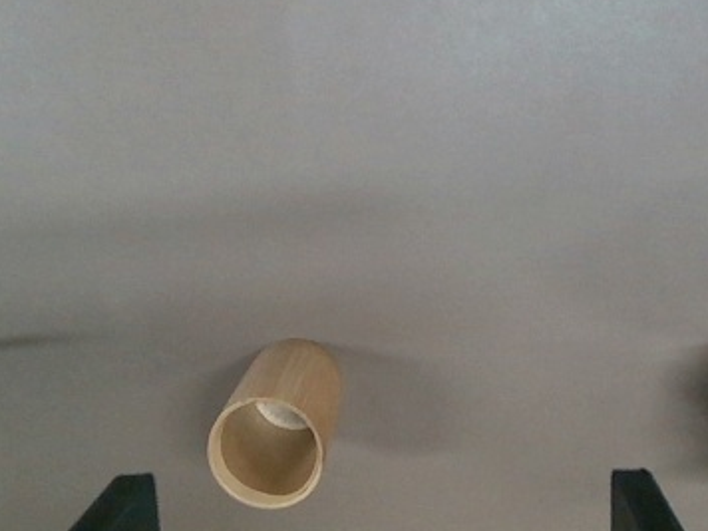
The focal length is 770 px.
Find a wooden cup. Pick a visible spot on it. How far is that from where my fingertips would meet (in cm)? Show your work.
Where the fingertips would meet: pixel (387, 480), depth ≈ 16.4 cm
Wooden cup: pixel (277, 424), depth ≈ 61.6 cm
Ahead = object depth - fingertip depth = 61.6 - 16.4 = 45.2 cm
Right of the fingertips ≈ -11.8 cm
Down from the fingertips ≈ 12.0 cm
Straight-line distance = √(ahead² + right² + down²) = √(45.2² + (-11.8)² + 12.0²) = 48.2 cm
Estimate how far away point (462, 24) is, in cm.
60.5
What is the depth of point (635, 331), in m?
0.648
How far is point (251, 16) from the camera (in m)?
0.601
